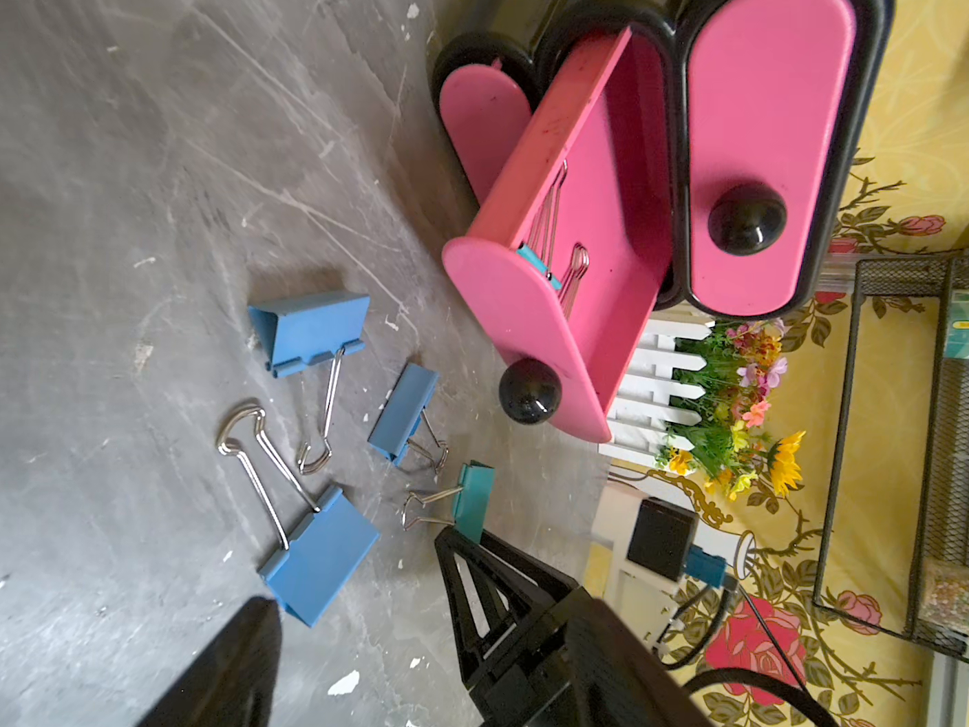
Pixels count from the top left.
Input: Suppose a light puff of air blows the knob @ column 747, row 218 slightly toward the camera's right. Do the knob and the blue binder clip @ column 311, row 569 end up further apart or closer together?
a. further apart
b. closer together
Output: a
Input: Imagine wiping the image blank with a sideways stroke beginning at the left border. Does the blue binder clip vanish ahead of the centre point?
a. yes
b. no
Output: a
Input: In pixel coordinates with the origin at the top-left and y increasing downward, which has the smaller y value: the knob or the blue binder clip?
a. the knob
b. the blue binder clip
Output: a
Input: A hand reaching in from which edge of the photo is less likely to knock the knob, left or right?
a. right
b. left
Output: b
